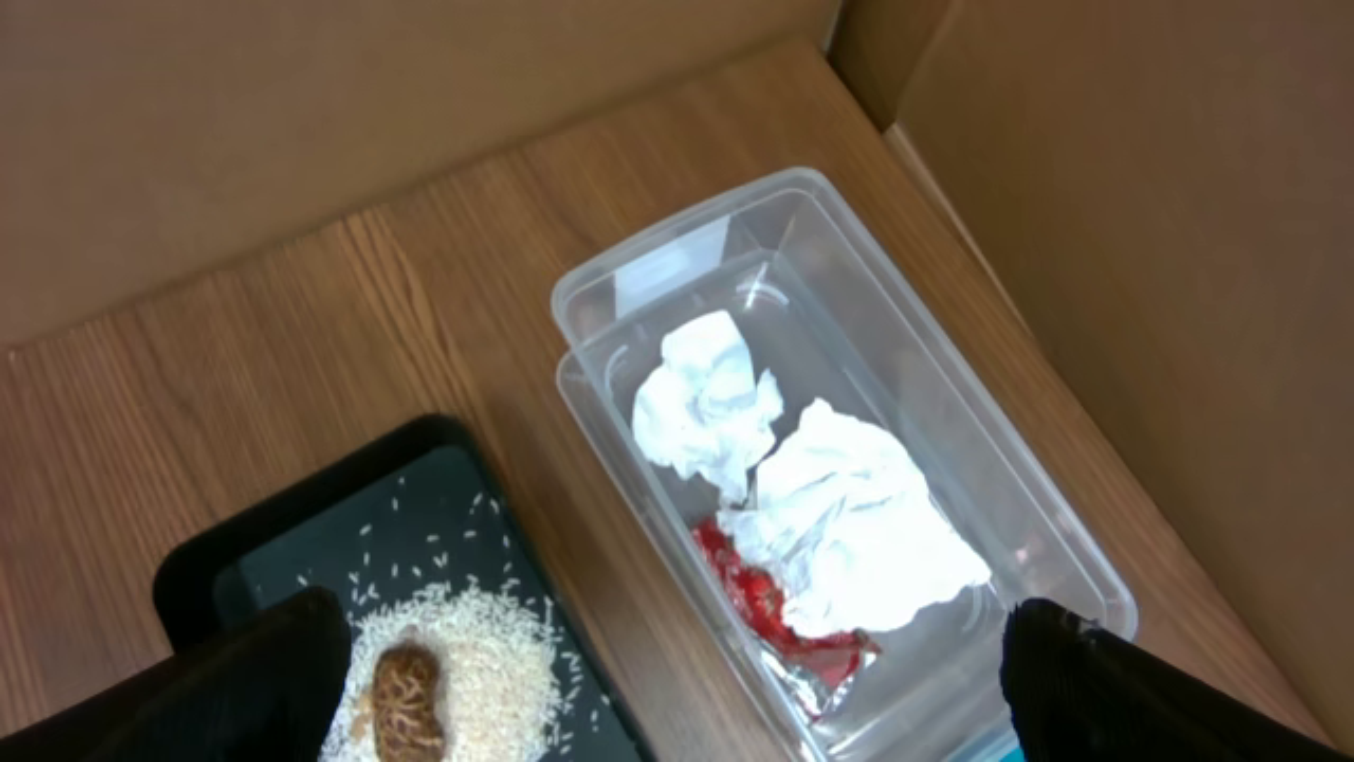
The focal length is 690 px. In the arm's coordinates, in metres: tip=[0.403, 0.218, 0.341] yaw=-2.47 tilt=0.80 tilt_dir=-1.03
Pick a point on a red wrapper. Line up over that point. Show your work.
Red wrapper: pixel (766, 604)
Where the gripper would land: (601, 621)
Offset right in the picture ≈ 0.095 m
Offset up in the picture ≈ 0.010 m
Picture right, in the arm's axes = (cos(yaw), sin(yaw)) = (cos(-2.47), sin(-2.47)) = (-0.783, -0.622)
Picture up, in the arm's axes = (-sin(yaw), cos(yaw)) = (0.622, -0.783)
Move = offset right * picture right + offset up * picture up = 0.095 * (-0.783, -0.622) + 0.010 * (0.622, -0.783) = (-0.068, -0.067) m
Goal = tip + move = (0.403, 0.218) + (-0.068, -0.067) = (0.335, 0.151) m
Distance to move = sqrt((-0.068)^2 + (-0.067)^2) = 0.095 m
Lined up to begin with (within 0.02 m)? 0.095 >= 0.02, so no
